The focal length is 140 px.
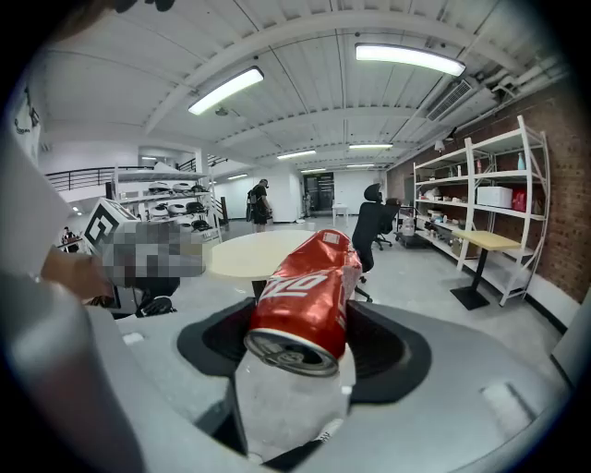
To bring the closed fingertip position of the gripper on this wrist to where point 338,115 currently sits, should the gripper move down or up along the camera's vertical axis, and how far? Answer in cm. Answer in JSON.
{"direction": "up", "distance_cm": 227.6}

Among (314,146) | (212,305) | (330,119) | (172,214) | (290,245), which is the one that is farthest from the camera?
(314,146)

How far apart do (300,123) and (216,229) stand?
2799mm

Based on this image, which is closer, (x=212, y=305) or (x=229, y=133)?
(x=212, y=305)

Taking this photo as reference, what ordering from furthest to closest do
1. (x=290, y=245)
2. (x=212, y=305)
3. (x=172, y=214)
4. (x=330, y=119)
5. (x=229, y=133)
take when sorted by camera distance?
(x=229, y=133) > (x=330, y=119) > (x=172, y=214) > (x=212, y=305) > (x=290, y=245)

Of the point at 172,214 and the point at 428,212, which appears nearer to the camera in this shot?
the point at 172,214

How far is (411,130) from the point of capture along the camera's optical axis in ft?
7.920

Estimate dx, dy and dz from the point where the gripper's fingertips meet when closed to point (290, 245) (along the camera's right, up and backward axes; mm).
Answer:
(-71, -22, -891)

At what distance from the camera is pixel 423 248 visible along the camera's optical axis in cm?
222.2

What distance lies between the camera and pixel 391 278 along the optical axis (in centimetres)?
155.0

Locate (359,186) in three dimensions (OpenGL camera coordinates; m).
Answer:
(2.280, 1.906, -5.032)

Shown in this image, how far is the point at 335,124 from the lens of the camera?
259.8cm

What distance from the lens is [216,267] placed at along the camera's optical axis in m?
0.667

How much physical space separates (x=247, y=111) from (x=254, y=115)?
0.195m

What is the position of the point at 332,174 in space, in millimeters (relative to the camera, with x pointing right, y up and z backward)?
(1195, 2297, -4934)

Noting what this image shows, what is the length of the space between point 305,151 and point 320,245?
3973mm

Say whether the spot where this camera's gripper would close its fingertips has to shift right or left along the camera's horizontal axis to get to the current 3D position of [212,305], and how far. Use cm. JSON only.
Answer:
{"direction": "left", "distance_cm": 99.0}

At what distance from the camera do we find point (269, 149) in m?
3.822

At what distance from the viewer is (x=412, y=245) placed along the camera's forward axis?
7.633 ft

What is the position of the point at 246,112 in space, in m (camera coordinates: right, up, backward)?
(-0.991, 2.208, -1.922)

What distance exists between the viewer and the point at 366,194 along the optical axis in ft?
4.254

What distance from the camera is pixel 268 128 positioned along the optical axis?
246.2 cm

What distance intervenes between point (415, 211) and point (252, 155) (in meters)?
5.105

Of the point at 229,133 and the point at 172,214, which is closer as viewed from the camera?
the point at 172,214

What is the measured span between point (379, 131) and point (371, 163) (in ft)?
6.646

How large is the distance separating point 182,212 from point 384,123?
4538 mm

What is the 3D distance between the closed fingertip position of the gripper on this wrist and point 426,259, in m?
2.740
